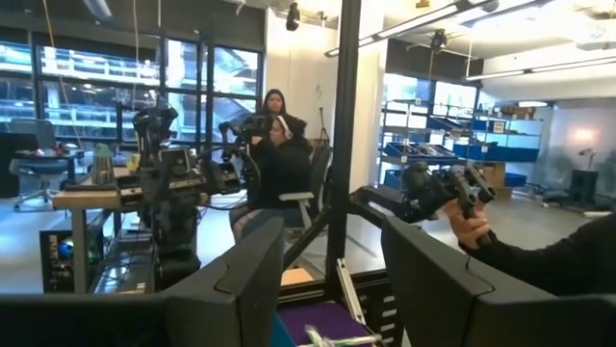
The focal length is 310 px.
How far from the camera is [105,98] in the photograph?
3862 mm

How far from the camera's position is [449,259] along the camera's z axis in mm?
73

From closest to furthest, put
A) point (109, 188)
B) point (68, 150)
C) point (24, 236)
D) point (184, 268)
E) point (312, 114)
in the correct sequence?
point (184, 268), point (109, 188), point (24, 236), point (68, 150), point (312, 114)

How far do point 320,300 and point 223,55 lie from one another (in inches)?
179.85

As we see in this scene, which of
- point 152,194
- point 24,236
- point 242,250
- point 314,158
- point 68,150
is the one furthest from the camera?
point 68,150

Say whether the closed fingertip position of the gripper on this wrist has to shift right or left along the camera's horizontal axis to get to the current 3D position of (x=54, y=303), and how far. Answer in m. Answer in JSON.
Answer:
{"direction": "left", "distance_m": 0.038}

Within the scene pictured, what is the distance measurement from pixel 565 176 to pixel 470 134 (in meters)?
1.519

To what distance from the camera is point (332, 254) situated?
2.481ft

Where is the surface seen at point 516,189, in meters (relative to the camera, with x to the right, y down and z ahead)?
(3.524, 0.219, 5.281)

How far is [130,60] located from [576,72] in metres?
6.299

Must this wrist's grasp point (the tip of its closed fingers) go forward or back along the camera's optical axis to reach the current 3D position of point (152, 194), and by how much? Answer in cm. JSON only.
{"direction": "forward", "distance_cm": 37.0}

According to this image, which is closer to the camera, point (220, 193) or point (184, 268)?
point (220, 193)

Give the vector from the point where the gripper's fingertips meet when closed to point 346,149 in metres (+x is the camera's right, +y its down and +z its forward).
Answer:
(0.075, -0.081, 0.613)

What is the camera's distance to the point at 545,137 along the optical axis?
198.40 inches

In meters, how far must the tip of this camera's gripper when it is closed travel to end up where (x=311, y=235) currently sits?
0.631

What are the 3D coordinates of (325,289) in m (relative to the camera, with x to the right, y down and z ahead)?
(0.039, 0.281, 0.774)

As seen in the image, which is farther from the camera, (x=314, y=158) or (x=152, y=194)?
(x=314, y=158)

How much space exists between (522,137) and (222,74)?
4.979 metres

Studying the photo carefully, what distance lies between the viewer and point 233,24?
449.1 centimetres

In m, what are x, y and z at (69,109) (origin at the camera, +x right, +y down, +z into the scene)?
(-2.915, -0.814, 3.744)

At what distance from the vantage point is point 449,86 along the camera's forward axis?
17.456 ft

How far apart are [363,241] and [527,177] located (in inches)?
139.80

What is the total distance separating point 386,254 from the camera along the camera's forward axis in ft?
0.333

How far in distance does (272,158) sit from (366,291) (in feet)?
5.217

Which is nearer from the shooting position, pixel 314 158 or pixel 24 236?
pixel 314 158

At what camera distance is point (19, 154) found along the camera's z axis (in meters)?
3.405

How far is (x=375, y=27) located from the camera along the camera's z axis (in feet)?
12.996
